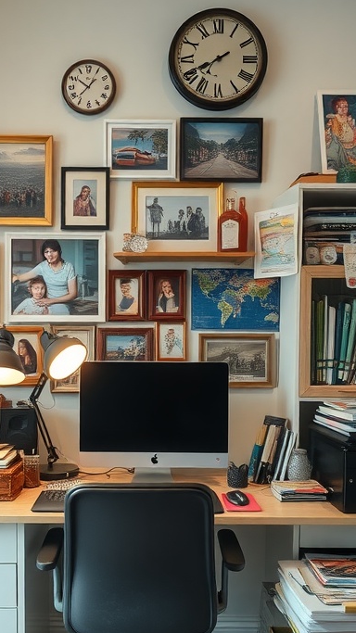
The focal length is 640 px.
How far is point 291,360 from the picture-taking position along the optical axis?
236cm

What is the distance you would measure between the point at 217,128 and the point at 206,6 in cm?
49

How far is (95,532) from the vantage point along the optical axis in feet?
5.58

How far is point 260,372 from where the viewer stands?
2.59m

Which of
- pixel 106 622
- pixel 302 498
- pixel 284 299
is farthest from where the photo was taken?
pixel 284 299

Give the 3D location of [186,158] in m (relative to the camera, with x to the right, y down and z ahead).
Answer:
(0.03, -0.63, 2.60)

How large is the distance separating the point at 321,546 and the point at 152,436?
69cm

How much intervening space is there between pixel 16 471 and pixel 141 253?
3.04ft

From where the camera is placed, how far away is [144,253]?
8.01 feet

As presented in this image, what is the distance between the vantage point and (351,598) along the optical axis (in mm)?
1771

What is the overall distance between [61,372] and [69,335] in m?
0.28

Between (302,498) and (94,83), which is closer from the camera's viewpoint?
(302,498)

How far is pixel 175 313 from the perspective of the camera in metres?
2.59

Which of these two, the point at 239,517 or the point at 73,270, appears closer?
the point at 239,517

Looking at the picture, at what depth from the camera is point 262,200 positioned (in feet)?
8.62

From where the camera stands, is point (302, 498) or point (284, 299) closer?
point (302, 498)

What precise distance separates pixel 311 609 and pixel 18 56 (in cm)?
228

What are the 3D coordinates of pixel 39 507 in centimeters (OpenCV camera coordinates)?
(-44, 61, 197)

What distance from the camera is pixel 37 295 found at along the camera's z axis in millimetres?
2561

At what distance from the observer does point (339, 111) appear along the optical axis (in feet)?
8.54

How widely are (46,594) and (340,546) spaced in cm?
118

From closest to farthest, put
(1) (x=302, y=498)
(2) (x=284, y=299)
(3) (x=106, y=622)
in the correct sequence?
(3) (x=106, y=622), (1) (x=302, y=498), (2) (x=284, y=299)

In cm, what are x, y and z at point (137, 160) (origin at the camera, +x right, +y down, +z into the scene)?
(-16, -62, 260)
